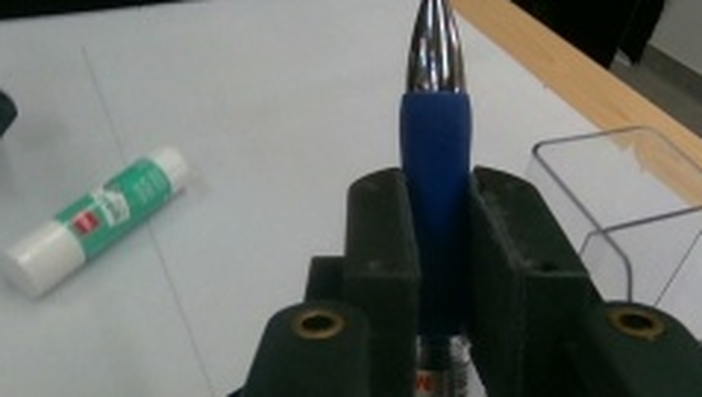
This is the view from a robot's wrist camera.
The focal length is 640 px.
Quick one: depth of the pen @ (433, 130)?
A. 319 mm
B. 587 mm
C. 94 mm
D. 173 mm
C
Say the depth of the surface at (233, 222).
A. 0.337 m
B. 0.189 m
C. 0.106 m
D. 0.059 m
A
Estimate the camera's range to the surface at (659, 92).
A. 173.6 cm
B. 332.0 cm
A
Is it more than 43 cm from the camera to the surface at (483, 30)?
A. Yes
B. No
A
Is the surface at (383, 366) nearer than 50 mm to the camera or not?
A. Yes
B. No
B
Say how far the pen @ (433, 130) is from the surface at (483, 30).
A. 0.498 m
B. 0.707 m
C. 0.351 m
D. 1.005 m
A
